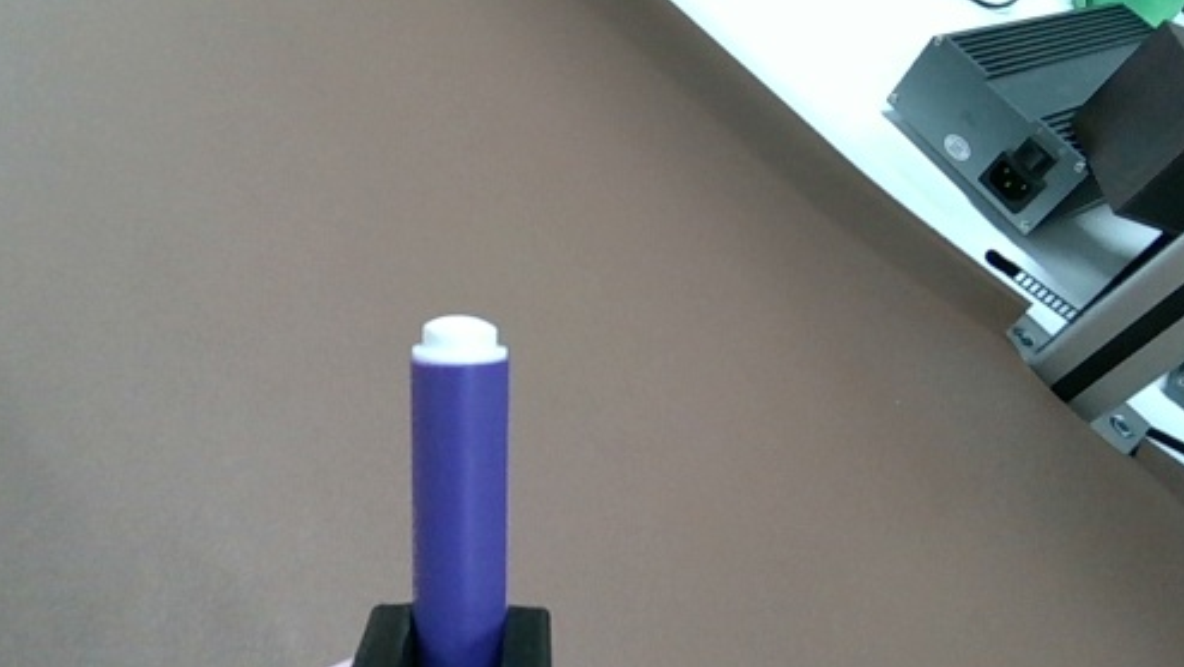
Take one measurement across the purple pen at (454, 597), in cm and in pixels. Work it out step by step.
Physical size ≈ 1.5 cm
Endpoints: (413, 597), (506, 597)
Size in pixels = 506 - 413 = 93 px
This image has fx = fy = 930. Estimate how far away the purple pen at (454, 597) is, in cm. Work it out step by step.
Depth = focal length · physical size / size in pixels = 930 · 1.5 / 93 = 15.0 cm
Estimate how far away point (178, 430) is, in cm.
29.8
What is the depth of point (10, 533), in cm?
26.3
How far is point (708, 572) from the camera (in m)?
0.323
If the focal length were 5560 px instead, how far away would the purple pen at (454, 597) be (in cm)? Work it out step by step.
Depth = focal length · physical size / size in pixels = 5560 · 1.5 / 93 = 89.7 cm
